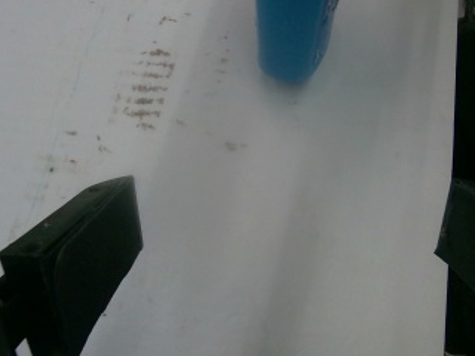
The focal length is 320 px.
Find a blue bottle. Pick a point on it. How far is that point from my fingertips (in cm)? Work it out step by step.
Where the fingertips would meet: at (284, 199), depth ≈ 11.4 cm
Blue bottle: at (294, 21), depth ≈ 19.1 cm
Forward = object depth − fingertip depth = 19.1 − 11.4 = 7.7 cm
Right of the fingertips ≈ 1.3 cm
Down from the fingertips ≈ -10.1 cm
Distance = √(forward² + right² + down²) = √(7.7² + 1.3² + (-10.1)²) = 12.8 cm
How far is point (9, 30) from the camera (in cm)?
27.9
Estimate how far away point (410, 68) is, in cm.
25.5
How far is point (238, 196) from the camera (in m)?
0.232
